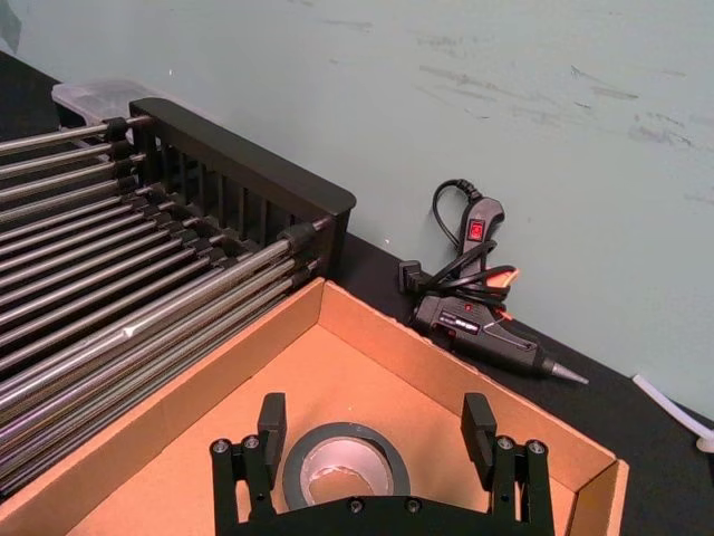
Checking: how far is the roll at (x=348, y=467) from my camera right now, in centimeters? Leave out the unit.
23.1
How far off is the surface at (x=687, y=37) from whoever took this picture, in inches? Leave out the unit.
8.7
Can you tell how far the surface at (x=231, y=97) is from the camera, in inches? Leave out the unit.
16.8
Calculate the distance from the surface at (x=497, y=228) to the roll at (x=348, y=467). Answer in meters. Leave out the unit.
0.197
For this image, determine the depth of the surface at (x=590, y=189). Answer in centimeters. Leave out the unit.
27.7
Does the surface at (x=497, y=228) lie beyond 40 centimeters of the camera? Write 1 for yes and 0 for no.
0
